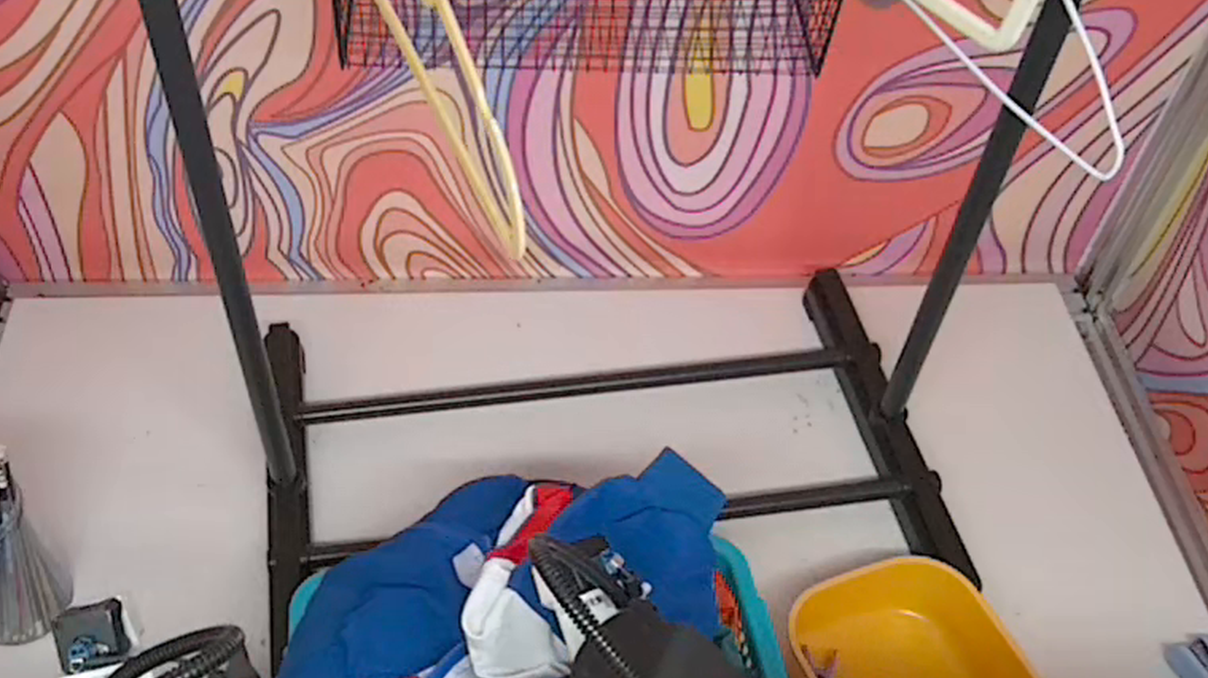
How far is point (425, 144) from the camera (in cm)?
113.8
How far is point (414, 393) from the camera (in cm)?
110.6
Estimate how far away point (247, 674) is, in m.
0.672
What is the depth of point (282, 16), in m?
1.033
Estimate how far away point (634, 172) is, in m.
1.168
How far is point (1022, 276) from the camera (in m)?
1.261
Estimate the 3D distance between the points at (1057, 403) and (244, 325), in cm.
77.9
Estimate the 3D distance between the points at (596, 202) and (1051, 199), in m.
0.462
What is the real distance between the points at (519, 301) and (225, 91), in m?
0.368
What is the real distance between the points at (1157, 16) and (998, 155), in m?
0.317
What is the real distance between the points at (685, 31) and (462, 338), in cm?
38.0
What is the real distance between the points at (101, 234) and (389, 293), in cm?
30.3
